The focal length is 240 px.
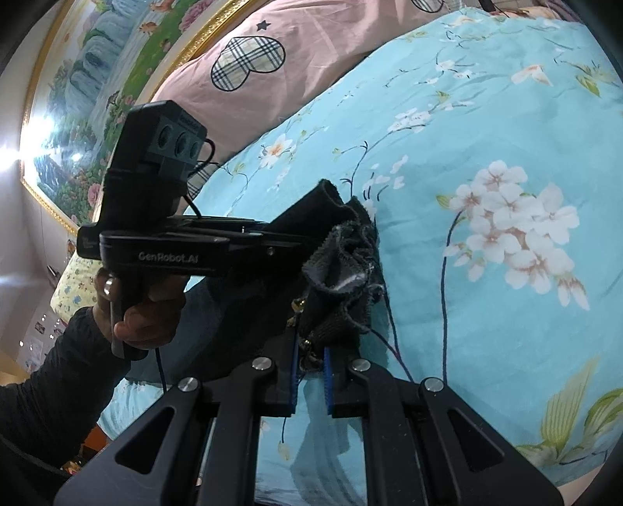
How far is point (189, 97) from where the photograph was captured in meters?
0.515

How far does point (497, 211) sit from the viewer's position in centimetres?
10.1

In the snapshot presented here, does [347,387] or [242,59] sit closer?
[347,387]

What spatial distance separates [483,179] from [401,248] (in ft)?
0.240

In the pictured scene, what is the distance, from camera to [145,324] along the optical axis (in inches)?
5.38

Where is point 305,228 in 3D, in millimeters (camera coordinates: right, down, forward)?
(-3, -19, 160)

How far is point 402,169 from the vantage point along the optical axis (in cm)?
17.9

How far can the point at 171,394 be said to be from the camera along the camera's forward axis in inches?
2.37

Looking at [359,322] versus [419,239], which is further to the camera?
[419,239]

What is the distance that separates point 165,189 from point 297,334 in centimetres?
12.1

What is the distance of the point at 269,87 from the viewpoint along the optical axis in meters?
0.526

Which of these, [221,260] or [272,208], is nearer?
[221,260]

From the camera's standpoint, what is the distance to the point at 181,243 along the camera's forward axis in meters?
0.114

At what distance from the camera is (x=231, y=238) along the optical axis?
126 millimetres

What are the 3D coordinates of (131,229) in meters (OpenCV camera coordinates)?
(-0.112, -0.017, 0.119)

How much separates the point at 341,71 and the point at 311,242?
0.576m

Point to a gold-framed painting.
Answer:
(78, 97)

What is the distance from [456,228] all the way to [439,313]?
0.051 metres
